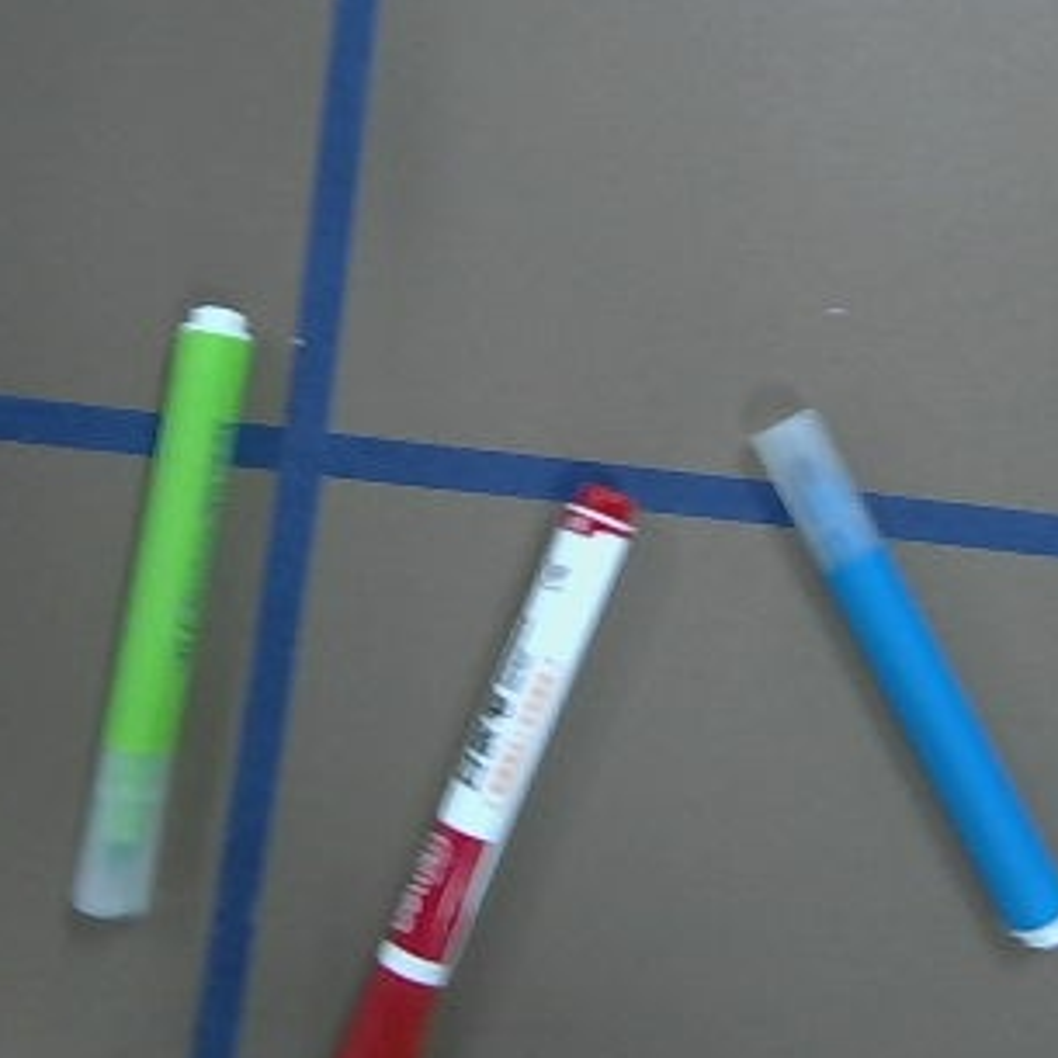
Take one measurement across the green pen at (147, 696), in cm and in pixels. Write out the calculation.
Real size ~ 13.5 cm
Edge pixels: (107, 916), (220, 306)
Size in pixels = sqrt((220 - 107)**2 + (916 - 306)**2) = 620 px
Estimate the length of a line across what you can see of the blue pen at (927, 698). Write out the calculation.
Real size ~ 13.3 cm
Edge pixels: (782, 420), (1057, 946)
Size in pixels = sqrt((1057 - 782)**2 + (946 - 420)**2) = 594 px
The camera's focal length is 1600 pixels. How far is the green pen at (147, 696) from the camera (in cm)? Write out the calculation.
Distance = focal length * real size / size in pixels = 1600 * 13.5 / 620 = 34.8 cm
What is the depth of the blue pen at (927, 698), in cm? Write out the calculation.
Distance = focal length * real size / size in pixels = 1600 * 13.3 / 594 = 35.8 cm
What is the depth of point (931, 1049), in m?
0.37
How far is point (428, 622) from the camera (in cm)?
36.5
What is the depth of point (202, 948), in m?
0.36
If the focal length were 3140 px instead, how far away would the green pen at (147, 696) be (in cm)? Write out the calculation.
Distance = focal length * real size / size in pixels = 3140 * 13.5 / 620 = 68.4 cm
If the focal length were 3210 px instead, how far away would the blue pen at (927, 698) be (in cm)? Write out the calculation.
Distance = focal length * real size / size in pixels = 3210 * 13.3 / 594 = 71.9 cm
